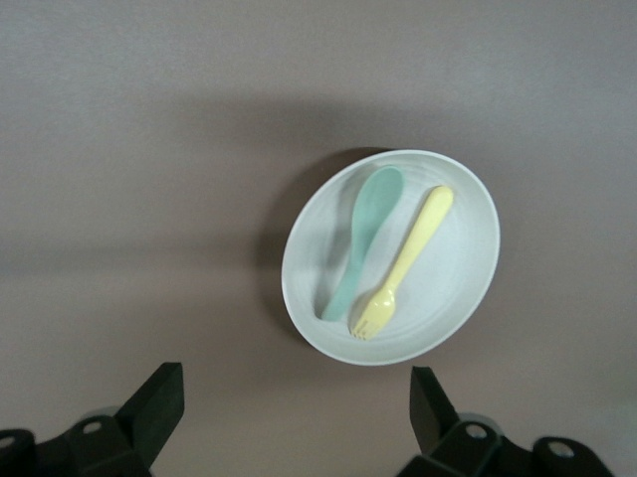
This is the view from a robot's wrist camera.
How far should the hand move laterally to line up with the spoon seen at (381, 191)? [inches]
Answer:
About 2.3 inches right.
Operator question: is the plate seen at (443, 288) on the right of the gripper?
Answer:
Yes.
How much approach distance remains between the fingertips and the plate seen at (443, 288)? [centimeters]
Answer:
21.7 centimeters more.
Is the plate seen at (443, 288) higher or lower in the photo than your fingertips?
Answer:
The plate seen at (443, 288) is higher in the photo.
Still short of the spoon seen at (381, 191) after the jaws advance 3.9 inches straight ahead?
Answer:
Yes.
